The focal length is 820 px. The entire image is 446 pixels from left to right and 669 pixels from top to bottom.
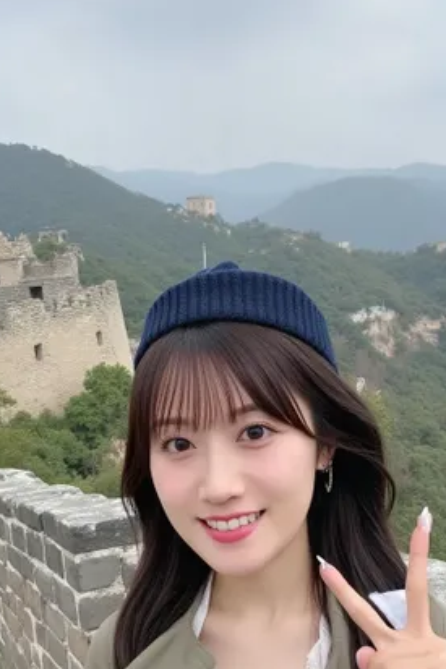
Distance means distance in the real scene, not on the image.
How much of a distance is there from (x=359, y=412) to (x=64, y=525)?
1.89 m

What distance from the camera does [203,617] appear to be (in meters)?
1.48

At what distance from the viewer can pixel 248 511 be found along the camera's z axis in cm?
129

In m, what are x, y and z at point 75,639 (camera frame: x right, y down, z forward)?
(-0.56, 1.16, 3.04)

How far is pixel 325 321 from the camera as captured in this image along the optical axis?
138cm

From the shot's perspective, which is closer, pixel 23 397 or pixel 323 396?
pixel 323 396

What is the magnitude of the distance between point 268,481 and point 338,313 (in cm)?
6462

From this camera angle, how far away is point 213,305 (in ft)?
4.41

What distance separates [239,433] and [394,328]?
66887 millimetres

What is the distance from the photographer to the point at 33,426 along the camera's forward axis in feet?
70.1

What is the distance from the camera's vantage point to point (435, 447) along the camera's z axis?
115 ft

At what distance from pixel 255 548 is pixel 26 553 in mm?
2719

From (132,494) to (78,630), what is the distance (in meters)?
1.60

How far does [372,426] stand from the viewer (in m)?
1.44

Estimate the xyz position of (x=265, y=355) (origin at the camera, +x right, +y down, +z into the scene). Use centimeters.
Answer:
(7, 3, 132)

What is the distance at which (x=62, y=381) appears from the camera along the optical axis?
968 inches

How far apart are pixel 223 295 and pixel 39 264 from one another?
91.8 ft

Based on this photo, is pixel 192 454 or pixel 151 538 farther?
pixel 151 538

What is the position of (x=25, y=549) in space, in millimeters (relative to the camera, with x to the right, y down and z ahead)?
(-927, 1009, 3769)

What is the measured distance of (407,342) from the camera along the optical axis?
2622 inches

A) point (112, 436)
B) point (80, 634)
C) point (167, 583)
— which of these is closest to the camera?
point (167, 583)

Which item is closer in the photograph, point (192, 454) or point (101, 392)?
point (192, 454)

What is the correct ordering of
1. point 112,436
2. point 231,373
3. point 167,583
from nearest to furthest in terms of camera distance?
point 231,373 → point 167,583 → point 112,436
